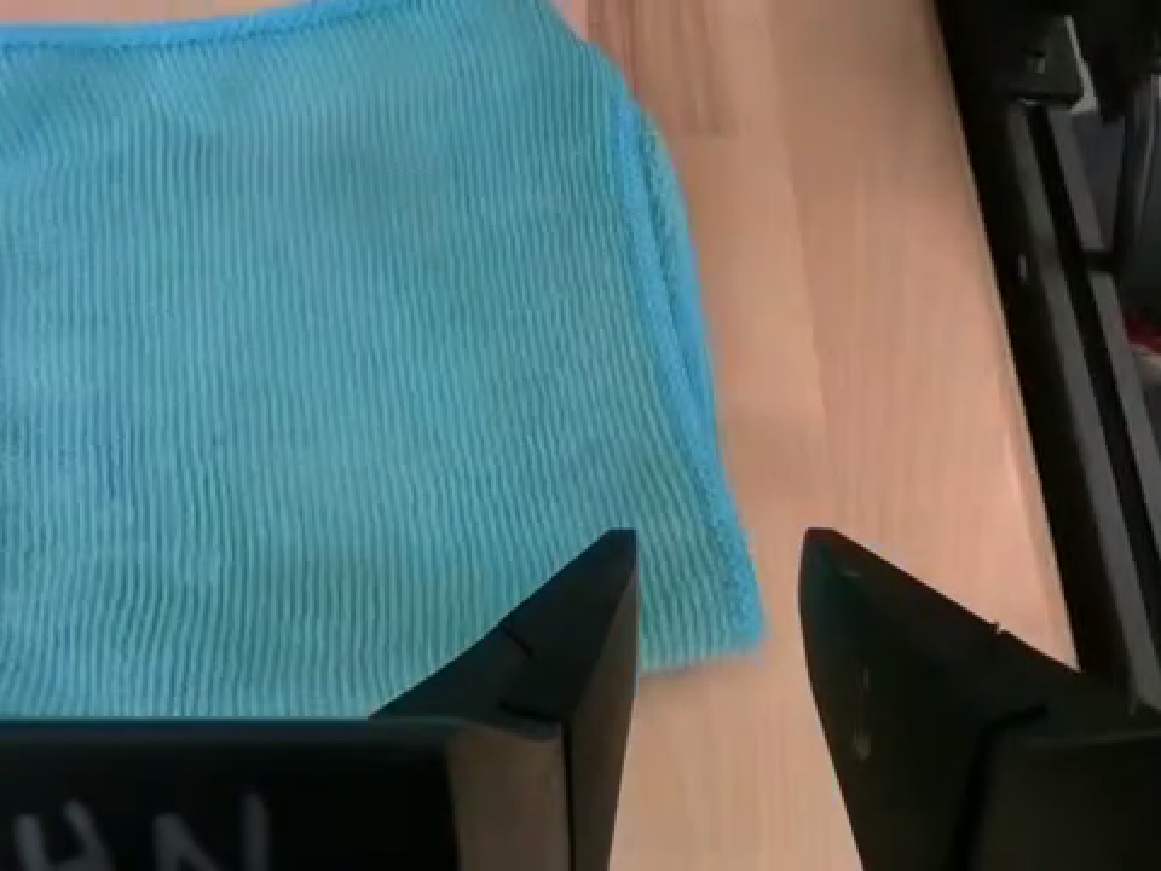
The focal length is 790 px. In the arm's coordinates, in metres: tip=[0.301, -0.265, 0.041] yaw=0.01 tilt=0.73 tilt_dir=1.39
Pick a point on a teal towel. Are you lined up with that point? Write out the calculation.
Teal towel: at (286, 361)
Where the gripper would land if lowered straight down: (668, 619)
Gap right in the image ≈ -0.076 m
Gap up in the image ≈ 0.050 m
Image right, in the arm's axes = (cos(yaw), sin(yaw)) = (cos(0.01), sin(0.01)) = (1.000, 0.010)
Image up, in the arm's axes = (-sin(yaw), cos(yaw)) = (-0.010, 1.000)
Move = gap right × image right + gap up × image up = -0.076 × (1.000, 0.010) + 0.050 × (-0.010, 1.000) = (-0.076, 0.049) m
New position = tip + move = (0.301, -0.265) + (-0.076, 0.049) = (0.225, -0.216) m
Length of the move = √((-0.076)² + 0.049²) = 0.090 m
Lined up (within 0.02 m)? 0.090 ≥ 0.02, so no
